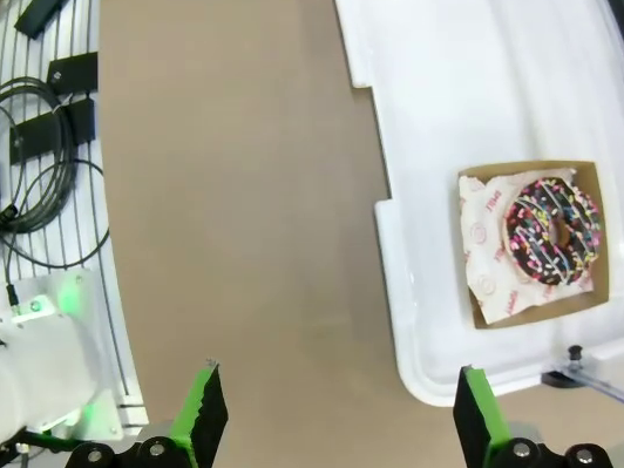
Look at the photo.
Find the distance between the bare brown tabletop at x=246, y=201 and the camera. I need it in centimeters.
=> 36.5
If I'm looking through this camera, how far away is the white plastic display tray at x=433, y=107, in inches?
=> 14.1
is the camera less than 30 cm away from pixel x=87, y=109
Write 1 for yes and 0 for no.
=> 0
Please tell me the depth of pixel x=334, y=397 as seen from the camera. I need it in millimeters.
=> 357
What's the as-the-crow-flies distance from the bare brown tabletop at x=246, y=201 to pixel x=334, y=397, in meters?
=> 0.189
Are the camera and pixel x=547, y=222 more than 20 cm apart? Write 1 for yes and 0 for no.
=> 1
